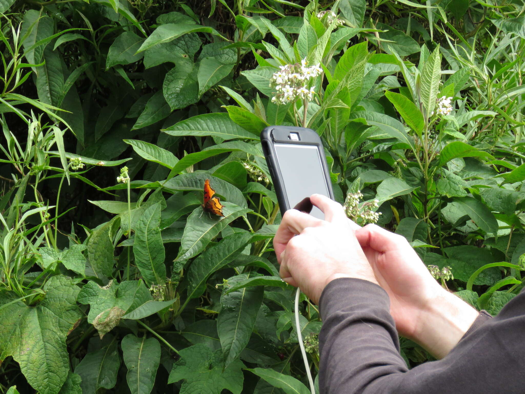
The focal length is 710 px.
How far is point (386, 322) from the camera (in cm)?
65.0
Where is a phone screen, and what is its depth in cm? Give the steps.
Location: (301, 173)
Endpoints: (290, 143), (320, 218)
Size in the image = √((320 − 290)² + (218 − 143)²) = 81 px
Real size ≈ 10.0 cm
Distance = focal length × real size / size in the image = 710 × 10.0 / 81 = 87.7 cm
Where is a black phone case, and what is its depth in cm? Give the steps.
Location: (272, 156)
Endpoints: (283, 126), (295, 207)
Size in the image = √((295 − 283)² + (207 − 126)²) = 82 px
Real size ≈ 10.0 cm
Distance = focal length × real size / size in the image = 710 × 10.0 / 82 = 86.6 cm
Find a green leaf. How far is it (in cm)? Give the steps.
Location: (209, 127)
Endpoints: (161, 129), (259, 138)
Size in the image = √((259 − 161)² + (138 − 129)²) = 98 px
Real size ≈ 14.0 cm
Distance = focal length × real size / size in the image = 710 × 14.0 / 98 = 101.4 cm
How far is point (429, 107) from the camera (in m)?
1.067
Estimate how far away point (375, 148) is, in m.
1.144
